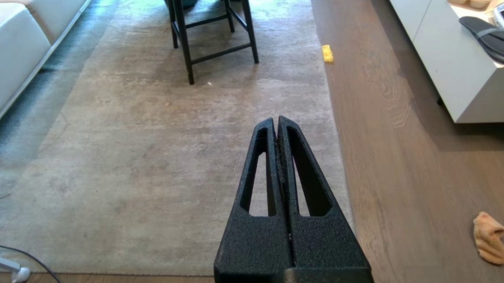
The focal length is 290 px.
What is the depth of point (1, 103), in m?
1.356
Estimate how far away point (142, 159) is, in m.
1.324
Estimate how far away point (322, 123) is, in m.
1.396
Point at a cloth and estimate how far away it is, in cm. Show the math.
Position in the image: (489, 237)
Endpoints: (488, 213), (491, 263)
Size in pixels = sqrt((491 - 488)^2 + (263 - 213)^2) = 50 px
Actual size ≈ 16.9 cm
Depth = focal length * actual size / size in pixels = 290 * 16.9 / 50 = 98.0 cm
